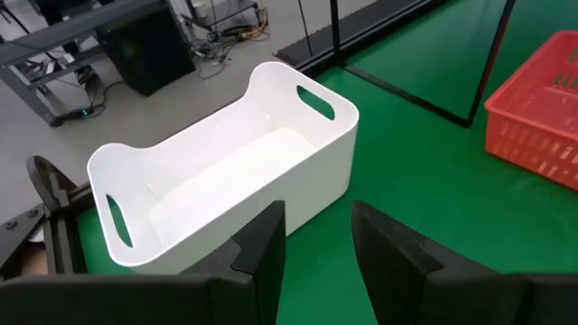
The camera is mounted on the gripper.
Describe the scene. A white plastic bin with handle cutouts sits empty on a green surface, with part of a red basket at the right. Black gripper fingers reach in from the bottom of the view. Behind them are a grey floor, dark equipment and a tangle of cables.
How far away does the white basket seen at column 226, row 167 sit from the point where this was shot? 31.3 centimetres
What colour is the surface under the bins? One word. Green
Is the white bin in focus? Yes, reasonably sharp
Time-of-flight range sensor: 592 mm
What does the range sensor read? The time-of-flight range sensor reads 592 mm.
